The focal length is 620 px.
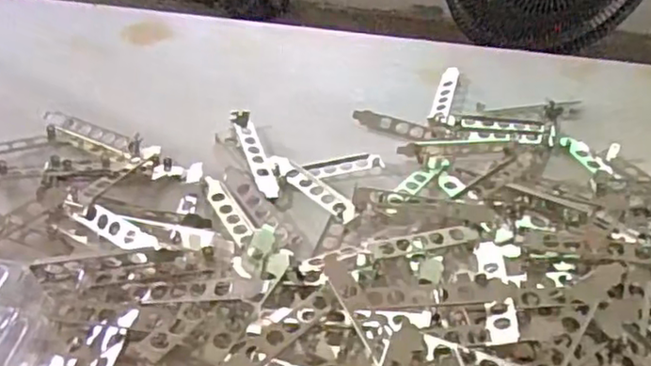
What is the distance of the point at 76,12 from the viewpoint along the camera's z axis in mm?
877

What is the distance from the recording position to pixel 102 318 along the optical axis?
0.447m

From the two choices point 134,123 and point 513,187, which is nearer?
point 513,187

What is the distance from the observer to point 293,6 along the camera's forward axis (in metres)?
2.850

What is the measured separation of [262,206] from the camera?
1.805 ft

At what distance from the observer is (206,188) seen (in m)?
0.568

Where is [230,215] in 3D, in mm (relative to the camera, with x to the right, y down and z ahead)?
(-84, 29, 550)

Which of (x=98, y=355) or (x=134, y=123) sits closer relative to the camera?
(x=98, y=355)

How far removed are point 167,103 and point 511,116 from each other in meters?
0.379

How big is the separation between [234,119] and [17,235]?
233 mm

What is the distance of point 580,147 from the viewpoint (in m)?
0.631

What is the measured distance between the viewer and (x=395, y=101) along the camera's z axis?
0.695 m

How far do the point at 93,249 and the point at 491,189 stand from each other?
345 millimetres

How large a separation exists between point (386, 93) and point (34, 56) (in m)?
0.439

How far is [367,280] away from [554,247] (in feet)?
0.504

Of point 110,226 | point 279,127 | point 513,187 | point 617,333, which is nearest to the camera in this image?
point 617,333

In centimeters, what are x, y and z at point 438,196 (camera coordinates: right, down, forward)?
(10.4, 1.2, 57.3)

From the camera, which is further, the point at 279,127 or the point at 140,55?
the point at 140,55

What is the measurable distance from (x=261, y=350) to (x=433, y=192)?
23.7 cm

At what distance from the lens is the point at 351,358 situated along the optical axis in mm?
422

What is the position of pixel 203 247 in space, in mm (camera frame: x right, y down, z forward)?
(-93, 50, 474)

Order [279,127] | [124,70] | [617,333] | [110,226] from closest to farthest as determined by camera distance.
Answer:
[617,333] → [110,226] → [279,127] → [124,70]

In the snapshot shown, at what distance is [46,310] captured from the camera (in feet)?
1.465
